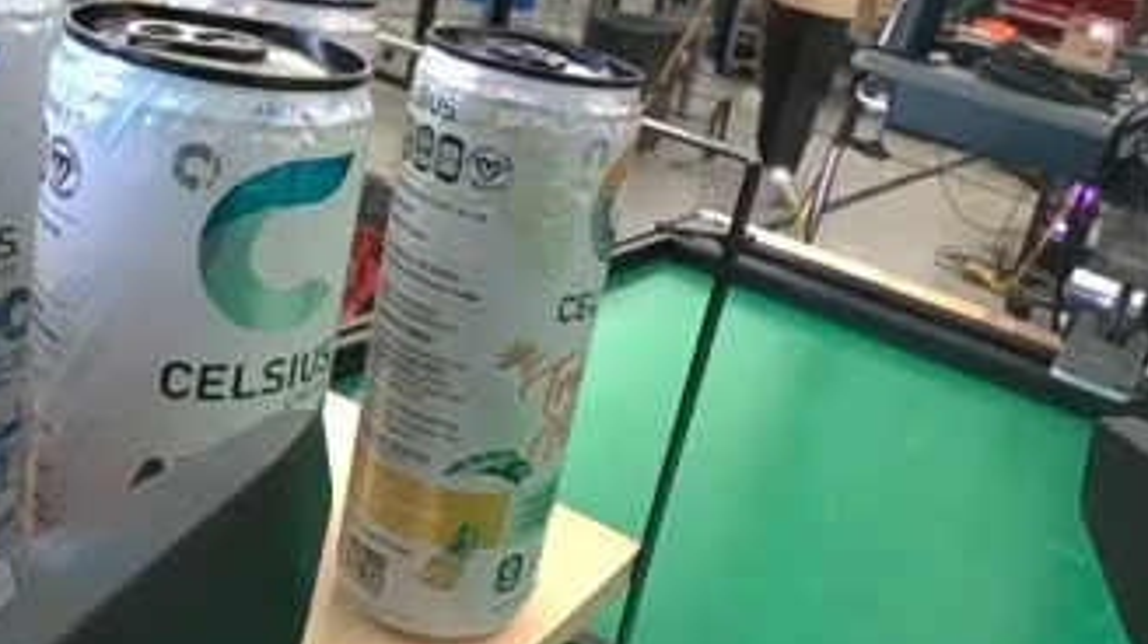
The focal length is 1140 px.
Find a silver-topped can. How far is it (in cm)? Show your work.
Pixel: (204, 103)
Opposite edges: (35, 261), (342, 284)
Apparent size = sqrt((342 - 35)^2 + (284 - 261)^2) = 308 px
Real size: about 5.2 cm
Depth = focal length * real size / apparent size = 1140 * 5.2 / 308 = 19.2 cm
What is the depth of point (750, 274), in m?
0.825
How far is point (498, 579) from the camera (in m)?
0.295
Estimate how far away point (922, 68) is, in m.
1.215
